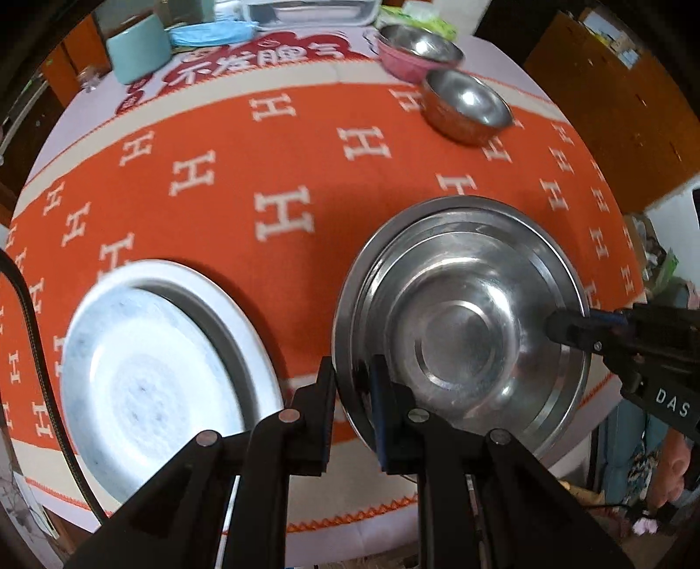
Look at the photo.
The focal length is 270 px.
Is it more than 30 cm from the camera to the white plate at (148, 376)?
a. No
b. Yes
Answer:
a
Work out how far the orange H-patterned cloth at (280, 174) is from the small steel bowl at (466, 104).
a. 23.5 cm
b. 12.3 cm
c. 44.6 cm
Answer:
a
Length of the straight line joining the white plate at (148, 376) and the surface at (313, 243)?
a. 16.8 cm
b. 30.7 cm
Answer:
a
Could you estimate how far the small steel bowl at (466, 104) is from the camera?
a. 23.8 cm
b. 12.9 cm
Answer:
a
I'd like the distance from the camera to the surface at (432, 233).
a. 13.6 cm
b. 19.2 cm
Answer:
a
